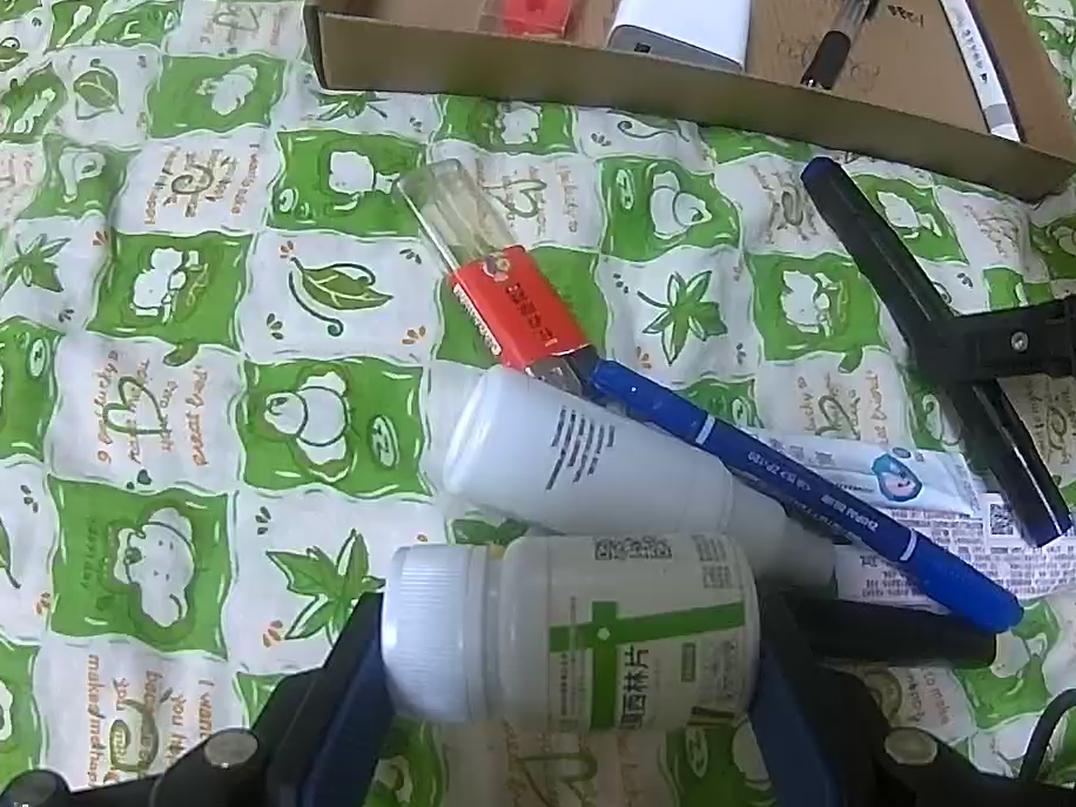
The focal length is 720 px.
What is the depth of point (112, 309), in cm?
15.7
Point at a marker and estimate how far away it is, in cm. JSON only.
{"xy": [960, 587], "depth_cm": 16.6}
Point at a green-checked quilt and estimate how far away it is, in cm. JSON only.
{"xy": [118, 476], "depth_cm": 14.1}
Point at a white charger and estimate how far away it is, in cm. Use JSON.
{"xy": [685, 4], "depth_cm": 21.2}
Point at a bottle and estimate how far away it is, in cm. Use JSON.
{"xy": [575, 634], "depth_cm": 10.0}
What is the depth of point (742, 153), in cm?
22.5
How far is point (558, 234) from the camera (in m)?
0.195
